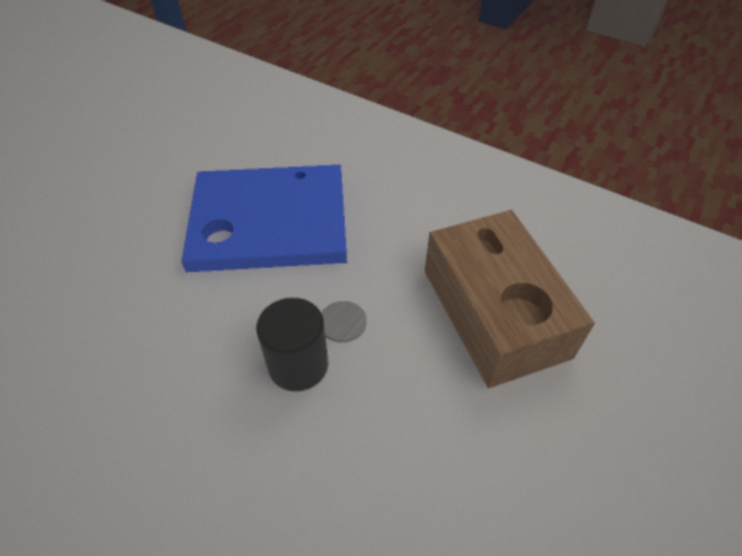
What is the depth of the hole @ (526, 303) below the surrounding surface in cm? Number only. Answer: 1.3
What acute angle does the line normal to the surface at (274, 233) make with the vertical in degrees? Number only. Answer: 0
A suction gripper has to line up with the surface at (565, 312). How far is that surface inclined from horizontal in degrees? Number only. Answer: 0
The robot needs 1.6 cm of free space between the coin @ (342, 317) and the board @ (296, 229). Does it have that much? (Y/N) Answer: Y.
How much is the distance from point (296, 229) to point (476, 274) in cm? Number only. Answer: 10.7
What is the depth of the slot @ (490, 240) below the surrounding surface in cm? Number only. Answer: 0.9
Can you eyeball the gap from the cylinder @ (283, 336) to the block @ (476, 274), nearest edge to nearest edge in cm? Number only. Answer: 6.6
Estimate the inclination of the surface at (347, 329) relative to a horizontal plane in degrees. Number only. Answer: 0
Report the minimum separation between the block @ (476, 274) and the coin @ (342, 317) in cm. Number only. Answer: 4.0
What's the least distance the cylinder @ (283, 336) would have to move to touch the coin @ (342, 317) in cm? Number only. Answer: 0.6
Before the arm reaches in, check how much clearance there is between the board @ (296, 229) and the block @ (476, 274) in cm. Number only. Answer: 4.3
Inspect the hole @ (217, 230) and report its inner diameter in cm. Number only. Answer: 1.8
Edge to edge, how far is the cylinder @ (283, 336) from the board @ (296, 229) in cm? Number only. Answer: 4.8
